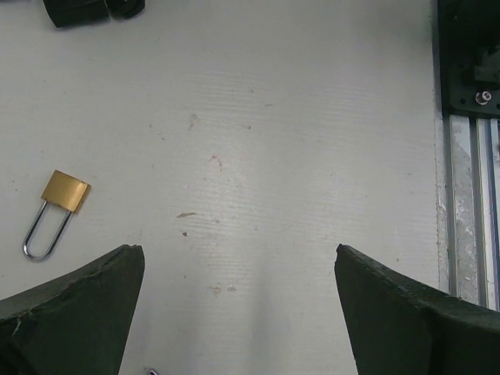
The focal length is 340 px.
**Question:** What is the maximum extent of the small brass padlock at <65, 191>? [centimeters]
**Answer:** 7.3

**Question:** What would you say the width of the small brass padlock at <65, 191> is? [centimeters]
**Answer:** 2.6

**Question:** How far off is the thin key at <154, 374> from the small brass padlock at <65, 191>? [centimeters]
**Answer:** 16.1

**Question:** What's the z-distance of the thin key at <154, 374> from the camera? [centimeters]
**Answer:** 26.5

